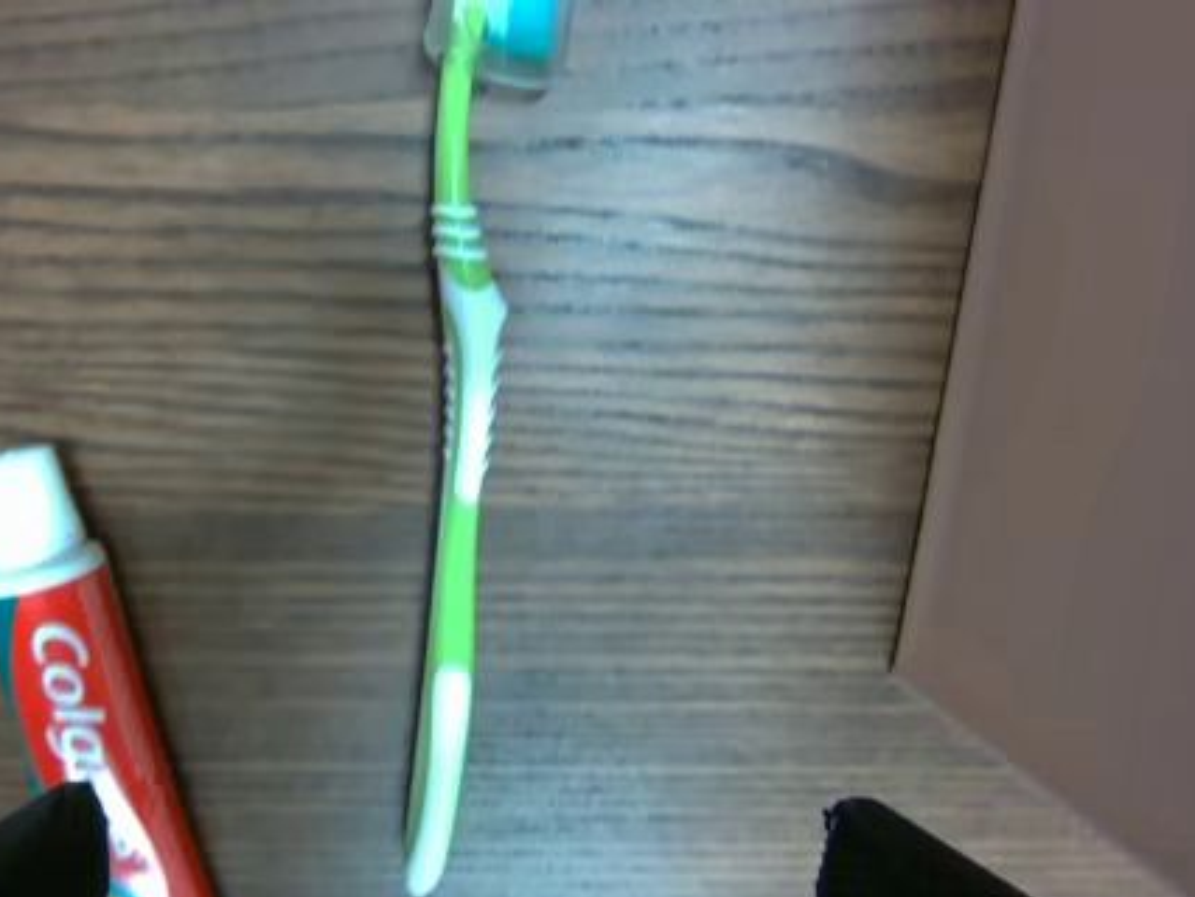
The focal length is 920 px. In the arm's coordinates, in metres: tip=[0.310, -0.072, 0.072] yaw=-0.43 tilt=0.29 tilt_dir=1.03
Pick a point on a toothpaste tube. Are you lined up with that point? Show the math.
Toothpaste tube: pixel (65, 662)
Going straight down, the gripper lands at: (452, 620)
Error right in the picture ≈ -0.066 m
Error up in the picture ≈ -0.004 m
Picture right, in the arm's axes = (cos(yaw), sin(yaw)) = (cos(-0.43), sin(-0.43)) = (0.909, -0.417)
Picture up, in the arm's axes = (-sin(yaw), cos(yaw)) = (0.417, 0.909)
Move = error right * picture right + error up * picture up = -0.066 * (0.909, -0.417) + (-0.004) * (0.417, 0.909) = (-0.062, 0.024) m
Target = tip + move = (0.310, -0.072) + (-0.062, 0.024) = (0.248, -0.048) m
Length of the move = sqrt((-0.062)^2 + 0.024^2) = 0.066 m
Lined up (within 0.02 m)? 0.066 >= 0.02, so no
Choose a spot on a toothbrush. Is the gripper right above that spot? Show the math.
Toothbrush: pixel (472, 295)
Going straight down, the gripper lands at: (452, 620)
Error right in the picture ≈ 0.002 m
Error up in the picture ≈ 0.059 m
Picture right, in the arm's axes = (cos(yaw), sin(yaw)) = (cos(-0.43), sin(-0.43)) = (0.909, -0.417)
Picture up, in the arm's axes = (-sin(yaw), cos(yaw)) = (0.417, 0.909)
Move = error right * picture right + error up * picture up = 0.002 * (0.909, -0.417) + 0.059 * (0.417, 0.909) = (0.026, 0.053) m
Target = tip + move = (0.310, -0.072) + (0.026, 0.053) = (0.336, -0.019) m
Length of the move = sqrt(0.026^2 + 0.053^2) = 0.059 m
Lined up (within 0.02 m)? 0.059 >= 0.02, so no
